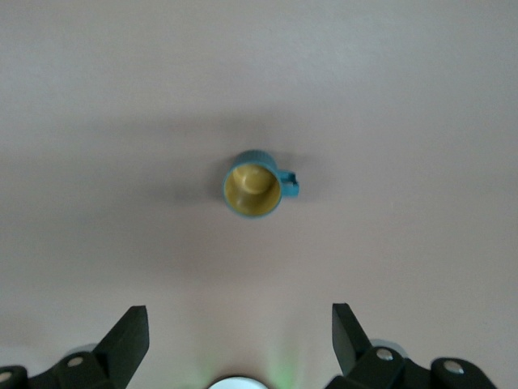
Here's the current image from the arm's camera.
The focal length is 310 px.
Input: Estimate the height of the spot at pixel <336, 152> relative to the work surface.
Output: 0mm
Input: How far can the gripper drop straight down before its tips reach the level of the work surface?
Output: 368mm
